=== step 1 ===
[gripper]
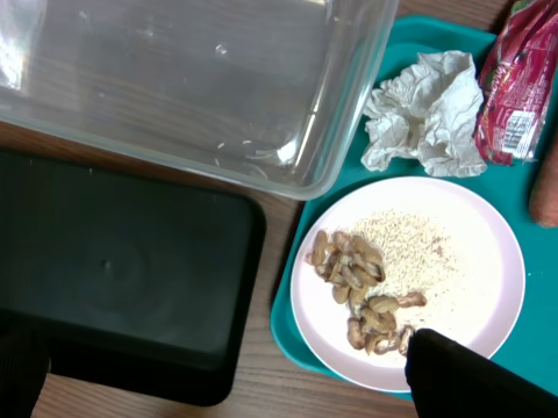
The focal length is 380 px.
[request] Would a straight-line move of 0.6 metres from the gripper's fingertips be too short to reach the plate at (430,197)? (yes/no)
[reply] No.
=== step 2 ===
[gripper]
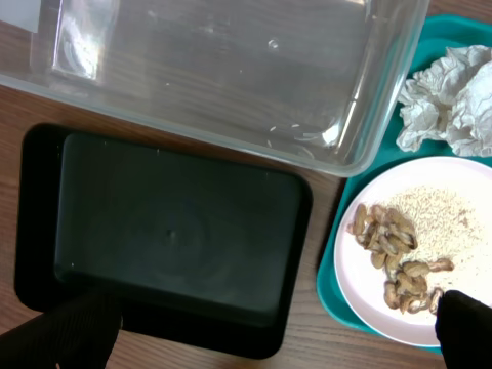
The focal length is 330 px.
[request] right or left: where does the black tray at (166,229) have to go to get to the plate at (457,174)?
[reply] Right.
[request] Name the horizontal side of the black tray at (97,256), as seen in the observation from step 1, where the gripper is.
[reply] Right.
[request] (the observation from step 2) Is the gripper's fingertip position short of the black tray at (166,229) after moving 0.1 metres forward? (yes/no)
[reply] Yes.
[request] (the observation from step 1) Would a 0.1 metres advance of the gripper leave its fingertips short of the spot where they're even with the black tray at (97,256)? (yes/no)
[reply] Yes.
